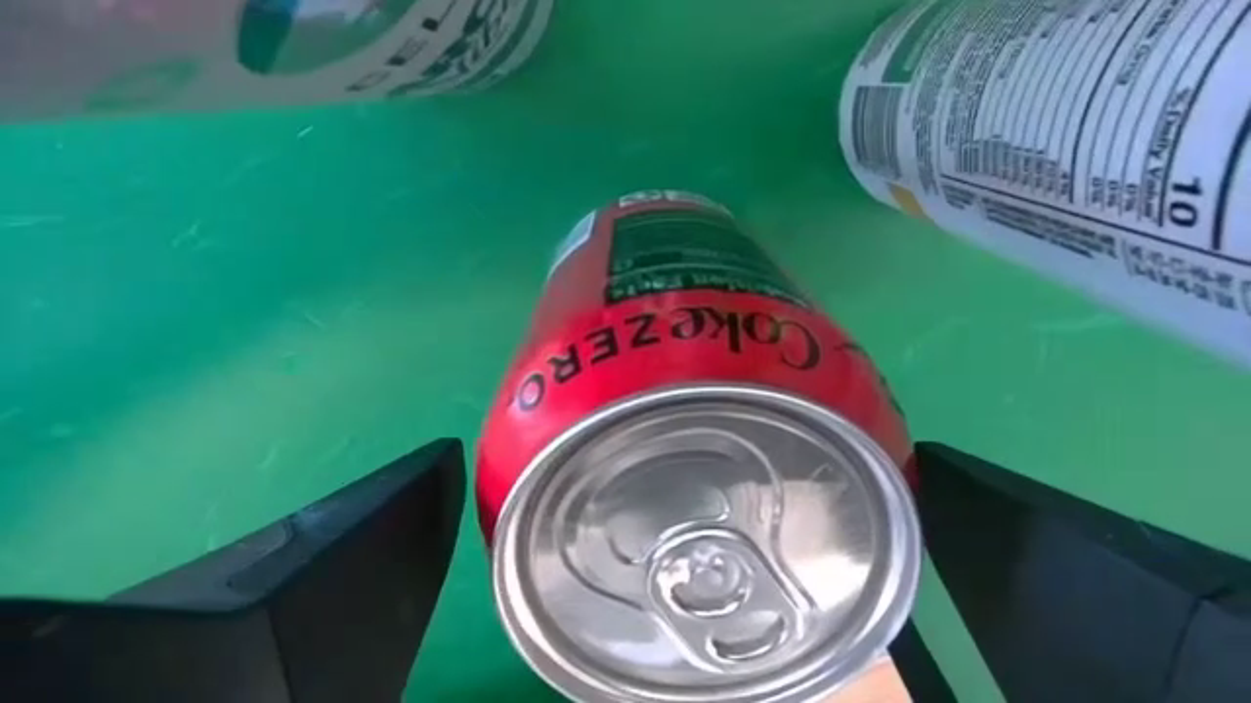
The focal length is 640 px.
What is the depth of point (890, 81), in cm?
14.0
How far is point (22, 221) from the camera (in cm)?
18.1
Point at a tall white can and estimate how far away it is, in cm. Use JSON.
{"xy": [1044, 125], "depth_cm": 8.9}
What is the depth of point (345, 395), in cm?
20.3
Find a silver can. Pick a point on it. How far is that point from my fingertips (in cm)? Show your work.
Where the fingertips would meet: pixel (689, 467), depth ≈ 11.0 cm
Silver can: pixel (706, 557), depth ≈ 8.4 cm
Ahead = object depth - fingertip depth = 8.4 - 11.0 = -2.6 cm
Right of the fingertips ≈ 0.0 cm
Down from the fingertips ≈ 0.8 cm
Distance = sqrt(ahead^2 + right^2 + down^2) = sqrt((-2.6)^2 + 0.0^2 + 0.8^2) = 2.7 cm
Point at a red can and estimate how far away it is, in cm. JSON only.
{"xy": [696, 436], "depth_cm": 7.9}
